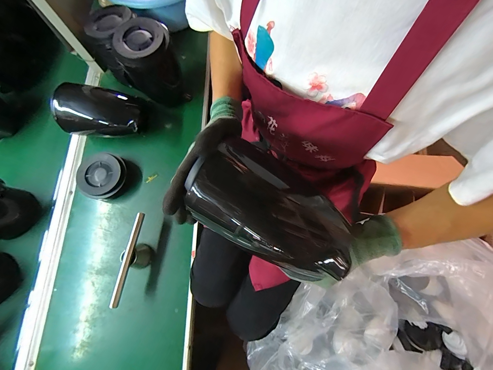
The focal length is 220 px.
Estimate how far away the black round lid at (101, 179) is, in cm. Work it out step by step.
Edge pixels: (75, 175), (127, 175)
True span ~ 13.5 cm
Span in the image = 127 - 75 = 52 px
Depth = focal length * true span / span in the image = 220 * 13.5 / 52 = 57.1 cm
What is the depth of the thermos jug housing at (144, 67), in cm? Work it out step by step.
Edge pixels: (139, 16), (167, 106)
True span ~ 24.7 cm
Span in the image = sqrt((167 - 139)**2 + (106 - 16)**2) = 94 px
Depth = focal length * true span / span in the image = 220 * 24.7 / 94 = 57.8 cm
